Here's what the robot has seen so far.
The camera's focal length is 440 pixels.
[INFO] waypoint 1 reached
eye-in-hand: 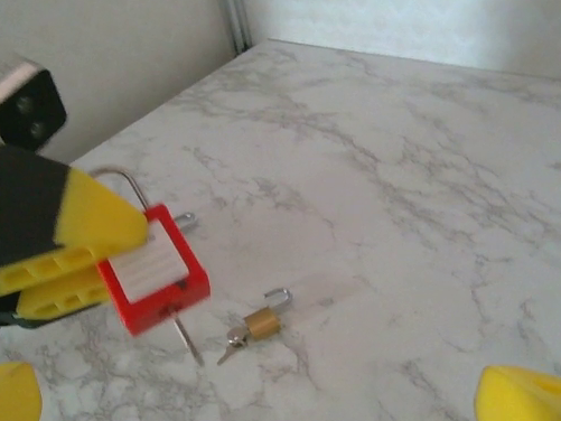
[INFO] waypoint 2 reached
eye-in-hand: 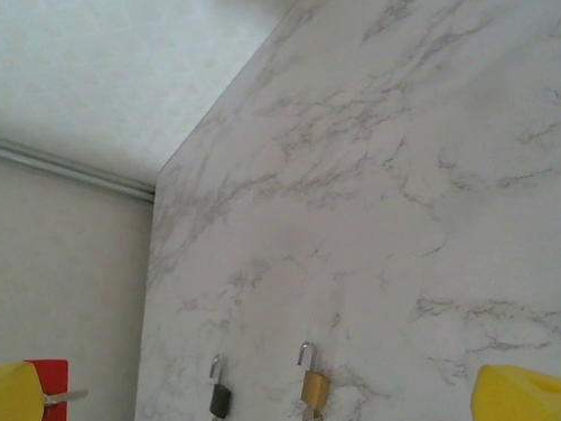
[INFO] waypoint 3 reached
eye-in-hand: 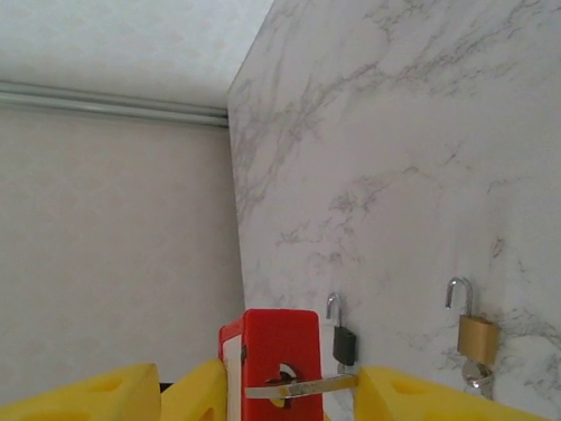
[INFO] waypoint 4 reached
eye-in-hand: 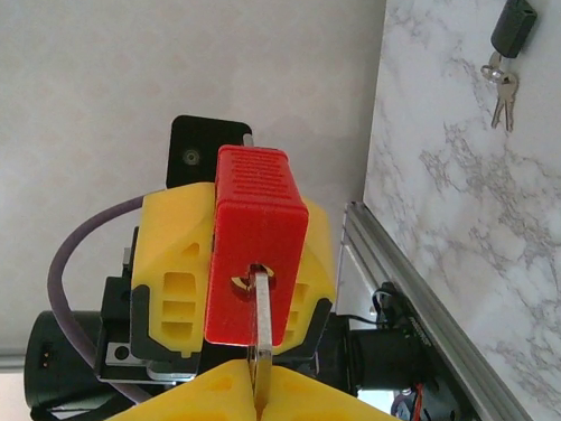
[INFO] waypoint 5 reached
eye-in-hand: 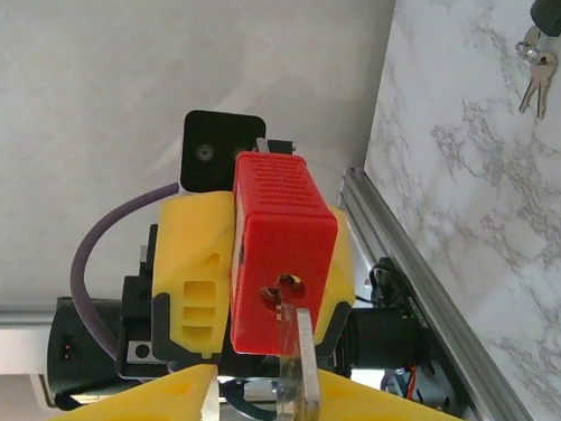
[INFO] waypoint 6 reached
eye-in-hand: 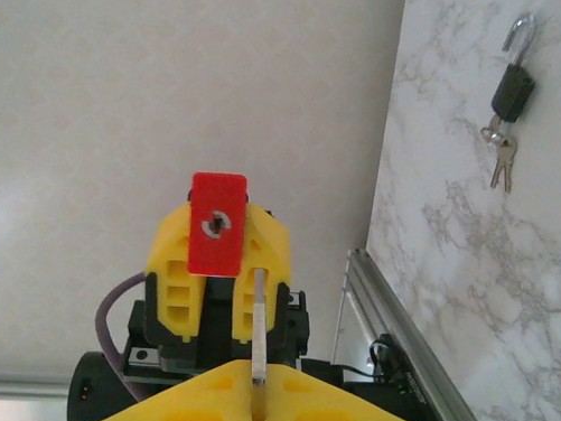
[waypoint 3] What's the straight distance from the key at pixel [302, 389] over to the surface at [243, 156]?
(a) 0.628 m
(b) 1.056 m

(a)

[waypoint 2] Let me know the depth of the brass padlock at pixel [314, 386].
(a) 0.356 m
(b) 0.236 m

(a)

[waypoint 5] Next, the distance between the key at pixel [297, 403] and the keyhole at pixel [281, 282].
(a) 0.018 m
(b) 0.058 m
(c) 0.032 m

(c)

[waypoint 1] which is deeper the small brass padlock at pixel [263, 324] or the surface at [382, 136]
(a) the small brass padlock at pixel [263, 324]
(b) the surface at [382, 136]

(b)

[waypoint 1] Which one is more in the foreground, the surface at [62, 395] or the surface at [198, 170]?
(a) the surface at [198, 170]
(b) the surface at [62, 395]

(b)

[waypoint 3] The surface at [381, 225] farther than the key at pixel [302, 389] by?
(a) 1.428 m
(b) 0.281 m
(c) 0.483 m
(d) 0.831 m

(b)

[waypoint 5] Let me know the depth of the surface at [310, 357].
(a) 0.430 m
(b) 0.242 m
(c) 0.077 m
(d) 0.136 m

(c)

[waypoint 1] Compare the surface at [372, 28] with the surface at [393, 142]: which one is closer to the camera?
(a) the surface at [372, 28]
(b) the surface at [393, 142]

(b)

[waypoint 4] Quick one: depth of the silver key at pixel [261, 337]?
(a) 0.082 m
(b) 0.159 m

(a)

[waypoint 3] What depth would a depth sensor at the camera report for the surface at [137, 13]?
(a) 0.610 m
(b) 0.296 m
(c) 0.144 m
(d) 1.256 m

(a)

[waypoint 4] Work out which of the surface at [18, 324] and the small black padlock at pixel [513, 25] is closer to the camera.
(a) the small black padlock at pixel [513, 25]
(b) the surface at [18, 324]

(a)

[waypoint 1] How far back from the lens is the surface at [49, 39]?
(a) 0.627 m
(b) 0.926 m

(a)

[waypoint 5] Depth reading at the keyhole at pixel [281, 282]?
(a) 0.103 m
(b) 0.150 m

(a)

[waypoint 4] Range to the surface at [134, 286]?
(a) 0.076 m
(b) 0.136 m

(b)

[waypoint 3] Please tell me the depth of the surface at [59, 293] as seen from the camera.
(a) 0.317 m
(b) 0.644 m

(b)

